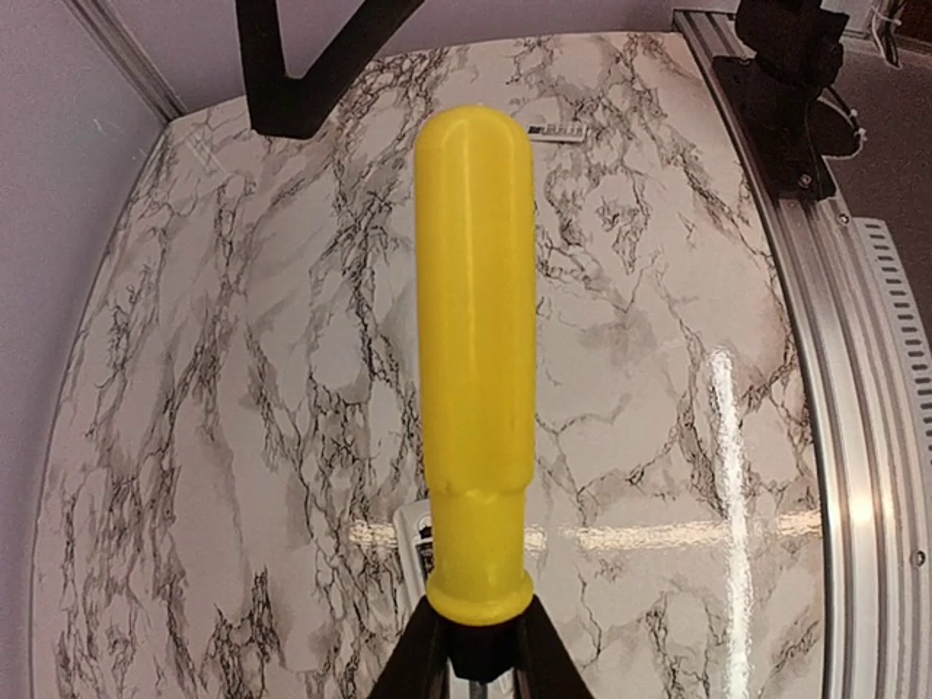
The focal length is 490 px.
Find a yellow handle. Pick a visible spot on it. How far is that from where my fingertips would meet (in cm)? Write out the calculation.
Where the fingertips would meet: at (480, 614), depth ≈ 9.3 cm
Yellow handle: at (474, 181), depth ≈ 6.0 cm
Forward = object depth - fingertip depth = 6.0 - 9.3 = -3.3 cm
Right of the fingertips ≈ -0.1 cm
Down from the fingertips ≈ -7.6 cm
Distance = √(forward² + right² + down²) = √((-3.3)² + (-0.1)² + (-7.6)²) = 8.3 cm
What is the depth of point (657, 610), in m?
0.258
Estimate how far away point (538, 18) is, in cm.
48.4
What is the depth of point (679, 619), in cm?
25.3
